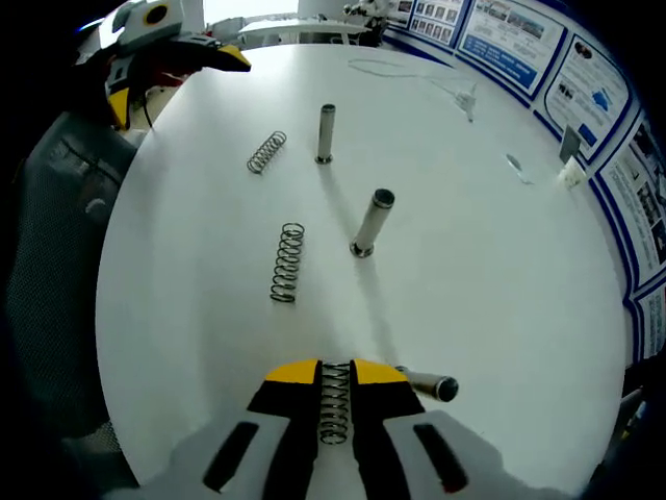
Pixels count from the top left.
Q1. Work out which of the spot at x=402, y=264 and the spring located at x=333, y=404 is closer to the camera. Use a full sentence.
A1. Looking at the spot at x=402, y=264 and the spring located at x=333, y=404, the camera sits closer to the spring located at x=333, y=404.

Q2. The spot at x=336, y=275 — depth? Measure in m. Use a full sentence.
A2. In camera coordinates, the spot at x=336, y=275 has a depth of 0.145 m.

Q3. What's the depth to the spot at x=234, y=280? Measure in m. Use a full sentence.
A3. The distance from the camera to the spot at x=234, y=280 is 0.135 m.

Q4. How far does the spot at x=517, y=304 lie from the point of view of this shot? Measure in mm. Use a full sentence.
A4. The spot at x=517, y=304 lies at roughly 151 mm from the camera.

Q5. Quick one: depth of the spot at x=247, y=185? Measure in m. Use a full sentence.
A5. Relative to the camera, the spot at x=247, y=185 sits at a depth of 0.169 m.

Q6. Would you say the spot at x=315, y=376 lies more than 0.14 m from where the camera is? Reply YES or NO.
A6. NO

